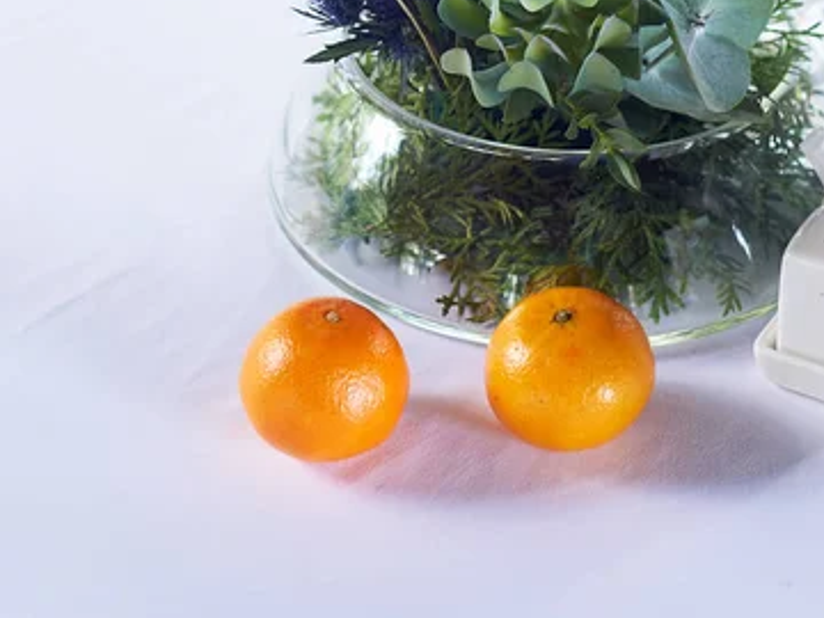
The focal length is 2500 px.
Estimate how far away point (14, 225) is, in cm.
120.7
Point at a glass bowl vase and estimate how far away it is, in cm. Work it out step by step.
Position in the image: (536, 211)
Endpoints: (271, 193), (793, 230)
Size in pixels = √((793 − 271)² + (230 − 193)²) = 523 px
Physical size ≈ 23.1 cm
Distance = focal length × physical size ÷ size in pixels = 2500 × 23.1 ÷ 523 = 110.4 cm
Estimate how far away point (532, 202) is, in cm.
108.5
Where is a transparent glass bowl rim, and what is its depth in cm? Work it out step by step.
Position in the image: (548, 154)
Endpoints: (337, 72), (790, 94)
Size in pixels = √((790 − 337)² + (94 − 72)²) = 454 px
Physical size ≈ 20.2 cm
Distance = focal length × physical size ÷ size in pixels = 2500 × 20.2 ÷ 454 = 111.2 cm
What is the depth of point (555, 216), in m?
1.085
